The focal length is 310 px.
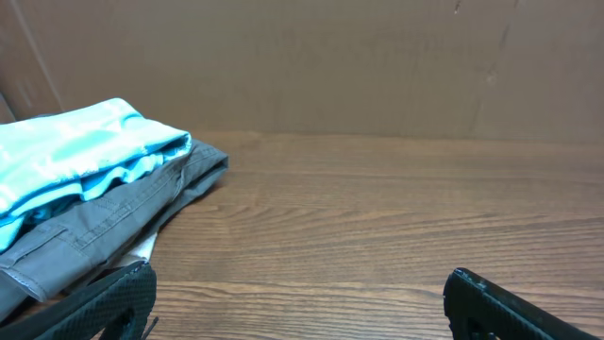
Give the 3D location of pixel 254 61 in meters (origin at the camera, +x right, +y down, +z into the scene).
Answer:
(-0.087, -0.193, 0.540)

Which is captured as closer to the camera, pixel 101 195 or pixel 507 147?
pixel 101 195

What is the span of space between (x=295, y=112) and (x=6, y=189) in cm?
43.1

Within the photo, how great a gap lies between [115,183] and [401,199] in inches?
13.85

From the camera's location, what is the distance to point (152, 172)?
0.33 m

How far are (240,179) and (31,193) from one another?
244mm

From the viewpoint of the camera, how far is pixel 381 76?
55.7 cm

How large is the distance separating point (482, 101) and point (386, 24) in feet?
0.81

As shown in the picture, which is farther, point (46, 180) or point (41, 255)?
point (46, 180)

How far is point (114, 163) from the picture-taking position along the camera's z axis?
30.7cm

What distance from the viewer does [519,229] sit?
383 millimetres

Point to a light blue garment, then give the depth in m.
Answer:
[76, 152], 0.312 m

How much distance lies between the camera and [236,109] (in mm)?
588

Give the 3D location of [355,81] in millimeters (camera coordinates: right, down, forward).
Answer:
(95, -164, 563)

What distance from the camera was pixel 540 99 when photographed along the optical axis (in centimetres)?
58.5

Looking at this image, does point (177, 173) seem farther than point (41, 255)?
Yes

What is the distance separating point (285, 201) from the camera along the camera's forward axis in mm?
416

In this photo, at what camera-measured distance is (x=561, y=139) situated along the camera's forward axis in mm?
632
